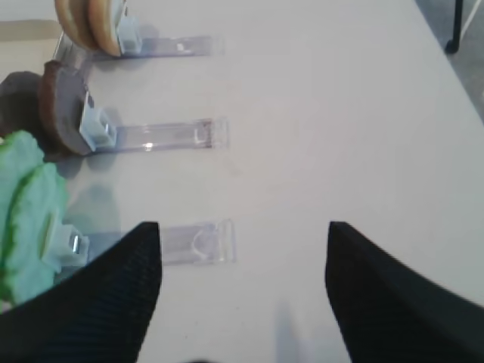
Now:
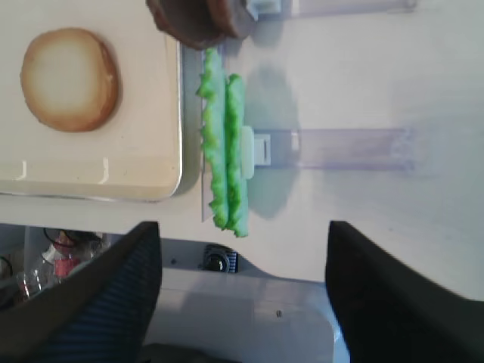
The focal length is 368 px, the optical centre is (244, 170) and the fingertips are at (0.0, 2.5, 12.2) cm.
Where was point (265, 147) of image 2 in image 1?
[78, 243]
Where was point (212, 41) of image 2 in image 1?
[49, 156]
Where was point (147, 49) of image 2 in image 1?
out of view
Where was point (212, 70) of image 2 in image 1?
[21, 139]
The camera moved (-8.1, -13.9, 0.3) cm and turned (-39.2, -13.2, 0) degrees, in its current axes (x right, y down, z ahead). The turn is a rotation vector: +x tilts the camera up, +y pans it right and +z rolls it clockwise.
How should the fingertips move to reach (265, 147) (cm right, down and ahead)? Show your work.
Same point in image 1: (78, 243)
Lens distortion: small
With the camera's turn undone = (78, 243) rotated by (39.2, 13.2, 0) degrees = (163, -22)
Shift in y = -22 − 147 = -169 px
Pixels from centre = -22 − 170 = -192 px
Depth = (focal length × move down − pixels from centre × move ahead) ÷ shift = (368 × (-13.9) − (-192) × 0.3) ÷ (-169) = (-5115.2 − (-57.6)) ÷ (-169) = -5057.6 ÷ (-169) = 29.9 cm
Right of the camera = (x − centre x) × depth ÷ focal length = (265 − 244) × 29.9 ÷ 368 = 1.7 cm
Down from the camera = (y − centre y) × depth ÷ focal length = (147 − 170) × 29.9 ÷ 368 = -1.9 cm
From the fingertips = (right, down, depth) − fingertips = (1.7, -1.9, 29.9) − (0.0, 2.5, 12.2) = (1.7, -4.4, 17.7) cm
Between the fingers? no
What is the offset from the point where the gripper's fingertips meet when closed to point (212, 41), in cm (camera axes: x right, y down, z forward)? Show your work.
Same point in image 1: (49, 156)
Lens distortion: small
With the camera's turn undone = (49, 156) rotated by (39.2, 13.2, 0) degrees = (109, -135)
Shift in y = -135 − 41 = -176 px
Pixels from centre = -135 − 170 = -305 px
Depth = (focal length × move down − pixels from centre × move ahead) ÷ shift = (368 × (-13.9) − (-305) × 0.3) ÷ (-176) = (-5115.2 − (-91.5)) ÷ (-176) = -5023.7 ÷ (-176) = 28.5 cm
Right of the camera = (x − centre x) × depth ÷ focal length = (212 − 244) × 28.5 ÷ 368 = -2.5 cm
Down from the camera = (y − centre y) × depth ÷ focal length = (41 − 170) × 28.5 ÷ 368 = -10.0 cm
From the fingertips = (right, down, depth) − fingertips = (-2.5, -10.0, 28.5) − (0.0, 2.5, 12.2) = (-2.5, -12.5, 16.3) cm
Between the fingers? no
